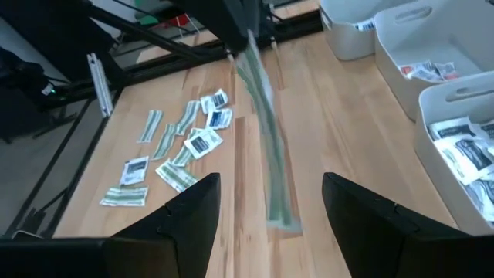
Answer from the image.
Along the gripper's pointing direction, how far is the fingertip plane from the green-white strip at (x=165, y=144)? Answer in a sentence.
The along-axis distance from the fingertips to the green-white strip at (x=165, y=144) works out to 13.4 inches.

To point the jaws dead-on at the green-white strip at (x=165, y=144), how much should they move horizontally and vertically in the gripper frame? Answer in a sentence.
The in-plane displacement from the gripper axis to the green-white strip at (x=165, y=144) amounts to 6.8 inches to the left and 4.7 inches down.

